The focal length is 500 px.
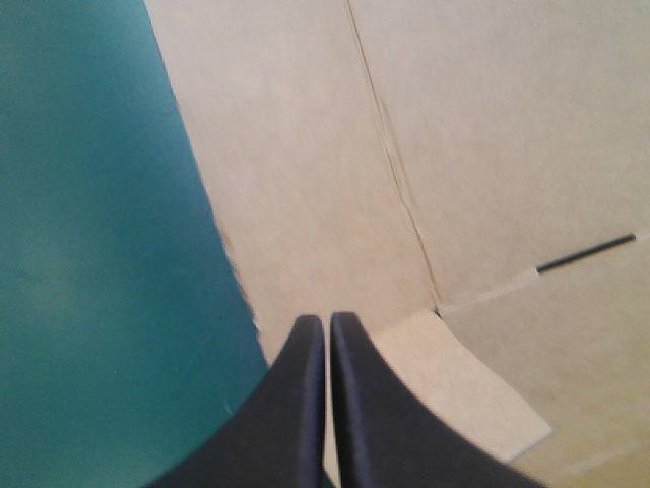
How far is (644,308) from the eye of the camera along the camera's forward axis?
1.012 feet

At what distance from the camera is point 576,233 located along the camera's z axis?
1.083 feet

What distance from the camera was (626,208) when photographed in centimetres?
33.6

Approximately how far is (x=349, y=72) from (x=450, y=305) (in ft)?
0.63

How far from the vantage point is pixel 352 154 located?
1.178 ft

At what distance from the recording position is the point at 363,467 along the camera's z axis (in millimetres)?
61

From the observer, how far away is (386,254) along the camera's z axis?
0.33m

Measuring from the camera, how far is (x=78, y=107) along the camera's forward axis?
383 mm

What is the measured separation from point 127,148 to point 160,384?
171mm

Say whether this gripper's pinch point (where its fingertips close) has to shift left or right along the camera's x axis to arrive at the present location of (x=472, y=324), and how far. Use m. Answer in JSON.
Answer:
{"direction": "right", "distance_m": 0.091}

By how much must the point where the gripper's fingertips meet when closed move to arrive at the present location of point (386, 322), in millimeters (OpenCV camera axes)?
(39, 33, 190)

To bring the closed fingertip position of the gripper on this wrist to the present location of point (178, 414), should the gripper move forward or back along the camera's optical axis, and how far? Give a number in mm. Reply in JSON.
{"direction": "forward", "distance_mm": 172}

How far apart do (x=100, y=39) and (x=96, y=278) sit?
0.670 ft

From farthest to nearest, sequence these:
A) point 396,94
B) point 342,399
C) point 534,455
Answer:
point 396,94, point 534,455, point 342,399

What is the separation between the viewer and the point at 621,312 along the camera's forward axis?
0.31 metres

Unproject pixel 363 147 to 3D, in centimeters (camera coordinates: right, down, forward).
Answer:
(3.0, -5.1, 36.1)

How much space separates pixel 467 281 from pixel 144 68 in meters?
0.29

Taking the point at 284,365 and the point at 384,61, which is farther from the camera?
the point at 384,61

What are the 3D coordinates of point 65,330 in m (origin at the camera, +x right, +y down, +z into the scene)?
(-0.158, 0.069, 0.315)

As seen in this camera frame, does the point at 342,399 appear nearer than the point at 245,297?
Yes

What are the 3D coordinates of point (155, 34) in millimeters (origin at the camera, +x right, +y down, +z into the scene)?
(-133, -150, 409)

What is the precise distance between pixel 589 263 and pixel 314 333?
10.93 inches

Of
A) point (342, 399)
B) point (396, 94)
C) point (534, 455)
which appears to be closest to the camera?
point (342, 399)

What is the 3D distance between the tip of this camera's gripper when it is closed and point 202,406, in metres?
0.20

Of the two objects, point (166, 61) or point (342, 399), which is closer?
point (342, 399)

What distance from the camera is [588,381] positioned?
0.958 ft

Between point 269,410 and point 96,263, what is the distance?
29.0 centimetres
